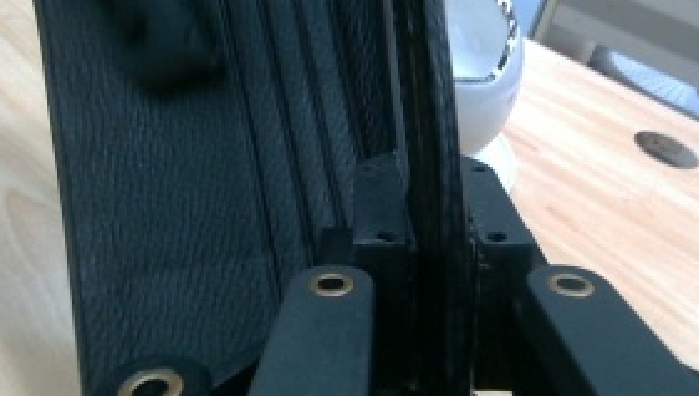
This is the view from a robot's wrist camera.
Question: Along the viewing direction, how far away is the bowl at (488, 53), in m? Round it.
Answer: I'd estimate 0.25 m.

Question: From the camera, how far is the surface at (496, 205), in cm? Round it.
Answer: 9 cm or so.

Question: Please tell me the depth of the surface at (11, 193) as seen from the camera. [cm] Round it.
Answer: Estimated at 26 cm.

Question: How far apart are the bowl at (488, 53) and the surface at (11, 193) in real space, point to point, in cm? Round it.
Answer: Approximately 23 cm.

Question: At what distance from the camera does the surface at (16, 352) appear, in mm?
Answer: Roughly 199 mm from the viewpoint.

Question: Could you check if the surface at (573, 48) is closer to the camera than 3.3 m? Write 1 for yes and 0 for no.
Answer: 1

